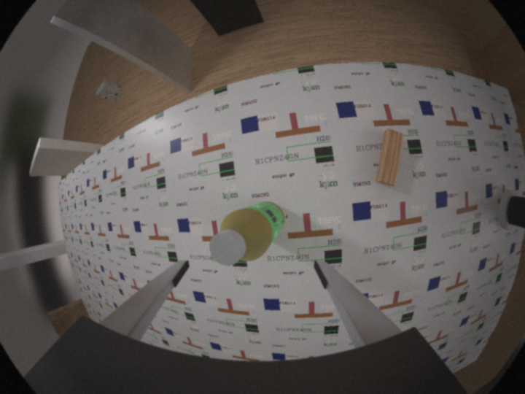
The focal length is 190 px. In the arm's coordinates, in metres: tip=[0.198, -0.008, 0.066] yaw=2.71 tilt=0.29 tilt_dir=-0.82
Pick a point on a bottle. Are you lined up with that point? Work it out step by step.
Bottle: pixel (247, 233)
Spot straight below the gripper: (262, 250)
Offset right in the picture ≈ -0.009 m
Offset up in the picture ≈ 0.022 m
Picture right, in the arm's axes = (cos(yaw), sin(yaw)) = (cos(2.71), sin(2.71)) = (-0.908, 0.418)
Picture up, in the arm's axes = (-sin(yaw), cos(yaw)) = (-0.418, -0.908)
Move = offset right * picture right + offset up * picture up = -0.009 * (-0.908, 0.418) + 0.022 * (-0.418, -0.908) = (-0.001, -0.024) m
Goal = tip + move = (0.198, -0.008) + (-0.001, -0.024) = (0.197, -0.032) m
Length of the move = sqrt((-0.001)^2 + (-0.024)^2) = 0.024 m
Lined up (within 0.02 m)? 0.024 >= 0.02, so no
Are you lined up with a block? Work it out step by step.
Block: pixel (390, 157)
Spot straight below the gripper: (262, 250)
Offset right in the picture ≈ 0.168 m
Offset up in the picture ≈ 0.106 m
Picture right, in the arm's axes = (cos(yaw), sin(yaw)) = (cos(2.71), sin(2.71)) = (-0.908, 0.418)
Picture up, in the arm's axes = (-sin(yaw), cos(yaw)) = (-0.418, -0.908)
Move = offset right * picture right + offset up * picture up = 0.168 * (-0.908, 0.418) + 0.106 * (-0.418, -0.908) = (-0.197, -0.026) m
Goal = tip + move = (0.198, -0.008) + (-0.197, -0.026) = (0.001, -0.034) m
Length of the move = sqrt((-0.197)^2 + (-0.026)^2) = 0.199 m
Lined up (within 0.02 m)? 0.199 >= 0.02, so no
